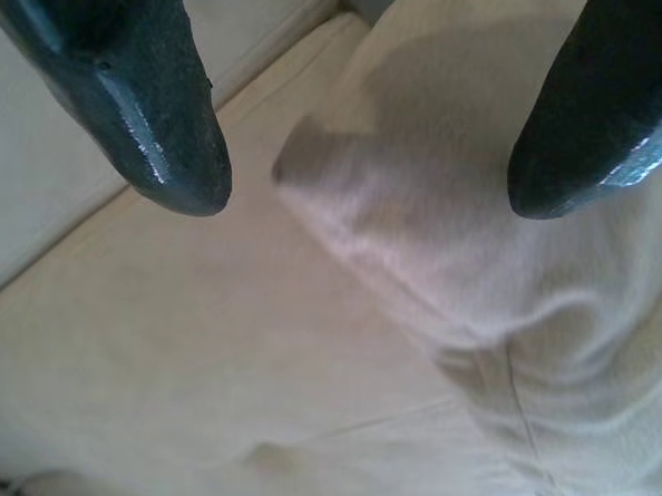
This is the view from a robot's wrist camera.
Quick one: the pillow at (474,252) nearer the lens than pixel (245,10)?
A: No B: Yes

B

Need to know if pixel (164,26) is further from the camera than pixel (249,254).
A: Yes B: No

B

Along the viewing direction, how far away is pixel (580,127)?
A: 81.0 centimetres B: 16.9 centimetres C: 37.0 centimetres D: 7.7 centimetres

D

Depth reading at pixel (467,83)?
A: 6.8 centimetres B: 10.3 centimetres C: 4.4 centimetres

B

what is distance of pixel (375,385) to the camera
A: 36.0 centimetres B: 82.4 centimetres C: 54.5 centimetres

A

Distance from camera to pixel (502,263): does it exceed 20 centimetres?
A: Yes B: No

B

